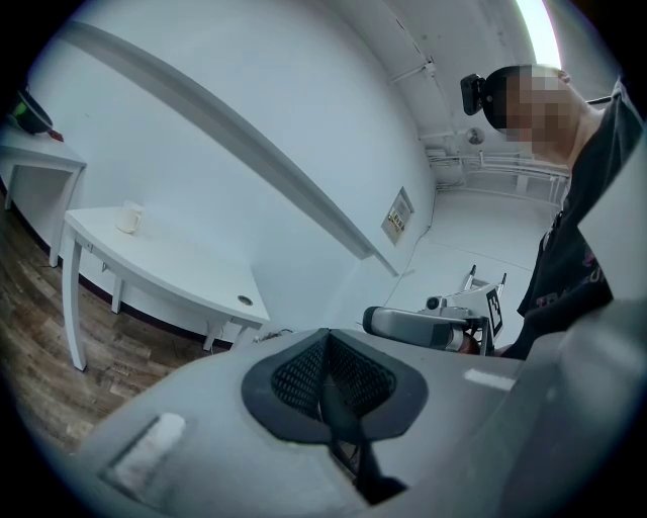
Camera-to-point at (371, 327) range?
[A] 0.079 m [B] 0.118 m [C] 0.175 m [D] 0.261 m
[B]

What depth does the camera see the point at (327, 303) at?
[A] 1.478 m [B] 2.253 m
[A]

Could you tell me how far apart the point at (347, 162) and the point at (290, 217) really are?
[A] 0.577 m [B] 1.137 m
[A]

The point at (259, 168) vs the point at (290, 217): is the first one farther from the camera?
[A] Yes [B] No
[B]

